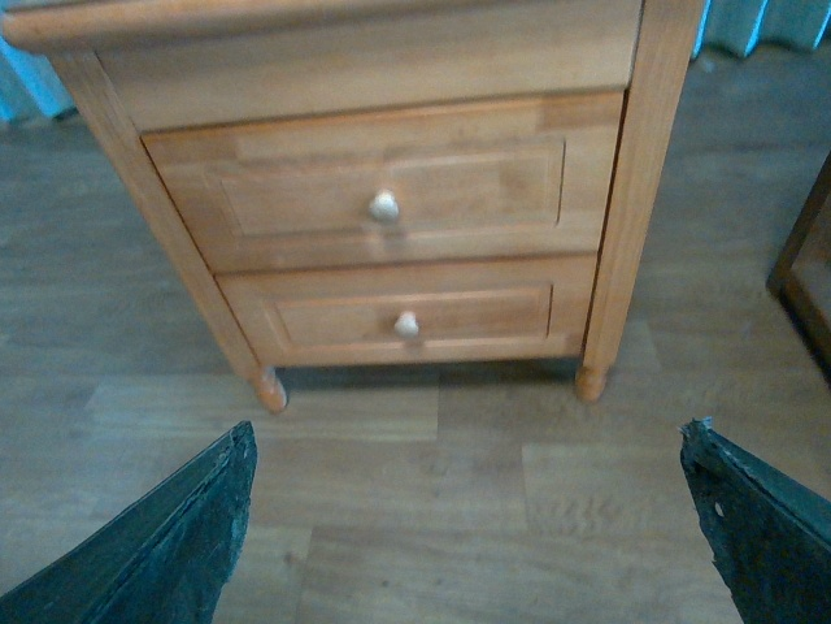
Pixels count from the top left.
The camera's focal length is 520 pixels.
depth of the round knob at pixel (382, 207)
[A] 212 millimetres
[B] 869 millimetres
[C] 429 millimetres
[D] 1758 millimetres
C
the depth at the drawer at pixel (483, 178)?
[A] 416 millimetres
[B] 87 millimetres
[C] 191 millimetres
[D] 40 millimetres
A
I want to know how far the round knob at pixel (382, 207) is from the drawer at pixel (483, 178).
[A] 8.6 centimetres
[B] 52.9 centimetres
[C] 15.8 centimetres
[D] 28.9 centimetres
A
